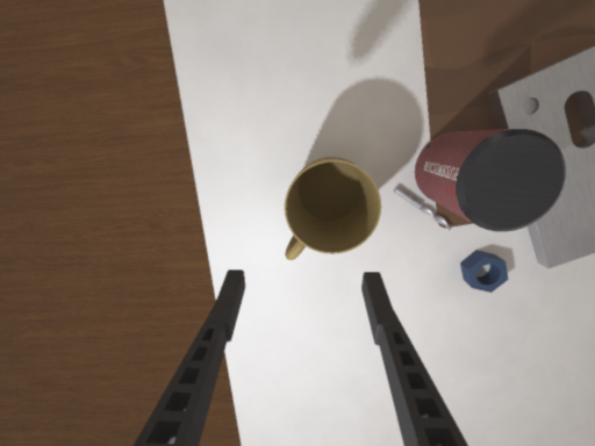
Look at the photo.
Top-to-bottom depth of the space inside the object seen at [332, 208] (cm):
8.9
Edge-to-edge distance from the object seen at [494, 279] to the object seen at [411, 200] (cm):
4.1
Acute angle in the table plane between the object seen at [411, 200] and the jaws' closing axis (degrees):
34
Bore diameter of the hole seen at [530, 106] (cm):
1.5
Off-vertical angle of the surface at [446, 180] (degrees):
0
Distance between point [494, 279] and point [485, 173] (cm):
17.5
